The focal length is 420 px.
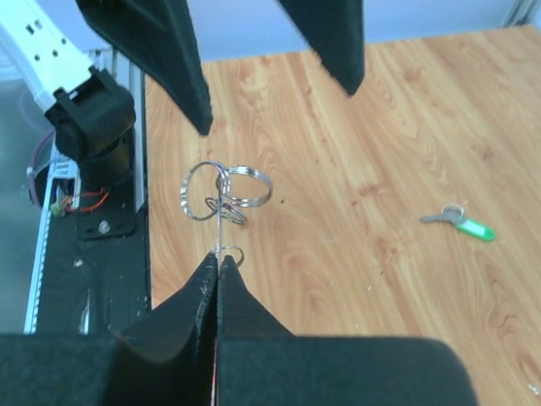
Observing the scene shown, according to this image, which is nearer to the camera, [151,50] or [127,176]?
[151,50]

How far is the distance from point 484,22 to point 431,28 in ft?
0.351

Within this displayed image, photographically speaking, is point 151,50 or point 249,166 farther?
point 249,166

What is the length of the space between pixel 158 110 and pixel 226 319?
59.5 cm

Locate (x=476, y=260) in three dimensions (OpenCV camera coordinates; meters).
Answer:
(0.232, 0.066, 0.491)

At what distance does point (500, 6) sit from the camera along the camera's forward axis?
2.707 feet

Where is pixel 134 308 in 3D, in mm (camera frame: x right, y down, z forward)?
(-146, 113, 435)

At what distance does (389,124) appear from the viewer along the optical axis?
0.627 metres

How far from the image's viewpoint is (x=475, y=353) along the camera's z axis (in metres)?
0.425

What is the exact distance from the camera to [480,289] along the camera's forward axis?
0.468 m

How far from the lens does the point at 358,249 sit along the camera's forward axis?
494 millimetres

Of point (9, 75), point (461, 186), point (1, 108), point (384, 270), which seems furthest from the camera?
point (9, 75)

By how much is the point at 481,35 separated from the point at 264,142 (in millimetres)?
475

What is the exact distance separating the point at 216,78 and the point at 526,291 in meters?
0.520

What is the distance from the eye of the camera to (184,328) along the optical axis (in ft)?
0.266

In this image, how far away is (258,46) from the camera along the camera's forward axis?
77.9 centimetres

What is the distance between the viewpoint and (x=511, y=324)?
17.50 inches

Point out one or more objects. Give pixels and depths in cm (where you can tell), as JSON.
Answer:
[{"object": "green-headed key", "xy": [459, 222], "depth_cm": 51.5}, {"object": "band", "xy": [218, 233]}]
